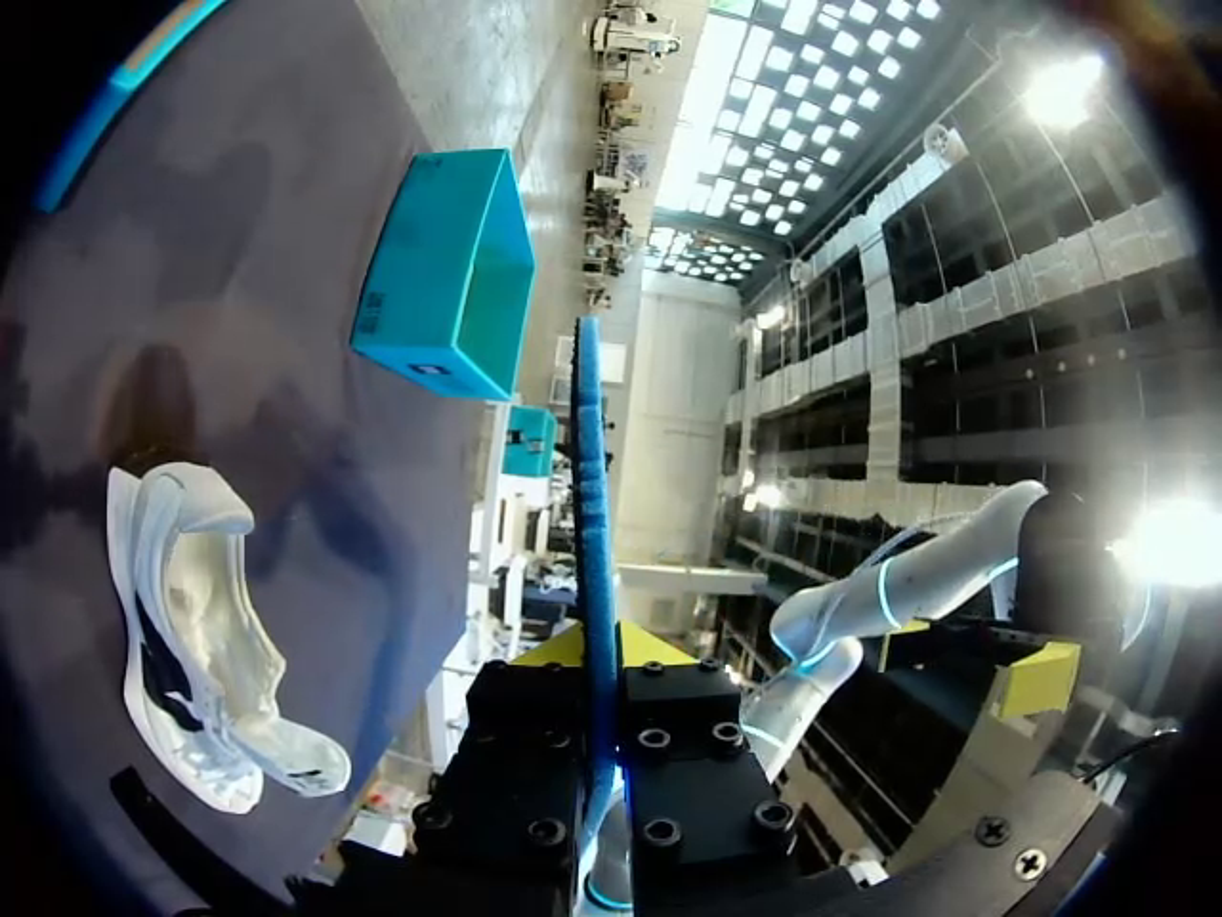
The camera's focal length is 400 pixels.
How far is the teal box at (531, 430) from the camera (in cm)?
162.3
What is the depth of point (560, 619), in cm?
417.6
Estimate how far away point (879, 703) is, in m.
3.37
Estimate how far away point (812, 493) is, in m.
5.32
